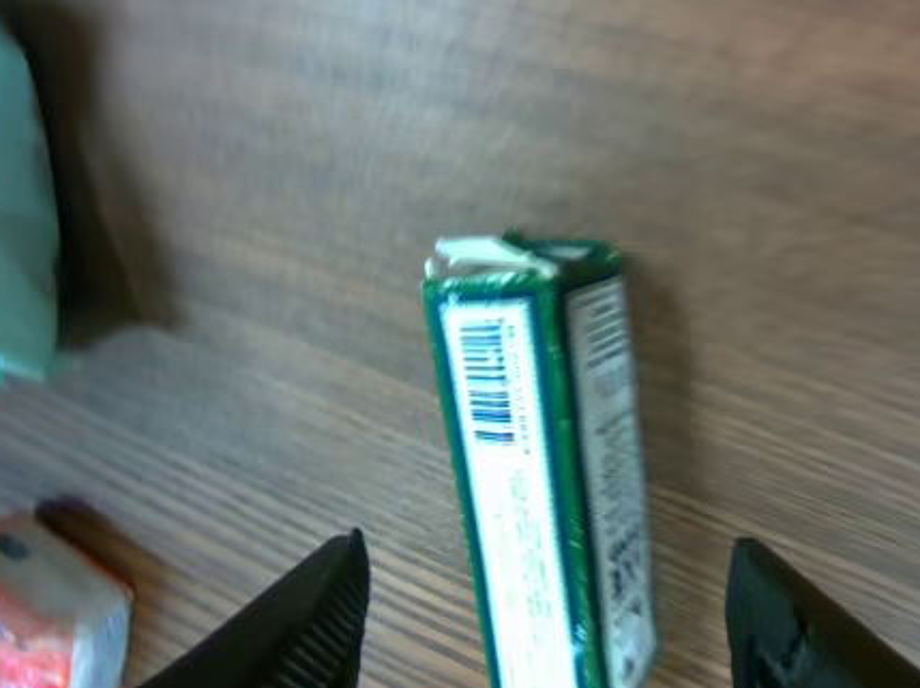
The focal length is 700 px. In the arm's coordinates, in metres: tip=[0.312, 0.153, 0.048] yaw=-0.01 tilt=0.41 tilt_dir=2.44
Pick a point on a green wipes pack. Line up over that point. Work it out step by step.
Green wipes pack: at (522, 296)
Where the gripper would land: (613, 466)
Error right in the picture ≈ -0.013 m
Error up in the picture ≈ 0.034 m
Picture right, in the arm's axes = (cos(yaw), sin(yaw)) = (cos(-0.01), sin(-0.01)) = (1.000, -0.010)
Picture up, in the arm's axes = (-sin(yaw), cos(yaw)) = (0.010, 1.000)
Move = error right × picture right + error up × picture up = -0.013 × (1.000, -0.010) + 0.034 × (0.010, 1.000) = (-0.013, 0.034) m
Goal = tip + move = (0.312, 0.153) + (-0.013, 0.034) = (0.299, 0.187) m
Distance to move = √((-0.013)² + 0.034²) = 0.036 m
Lined up before moving (within 0.02 m)? 0.036 ≥ 0.02, so no
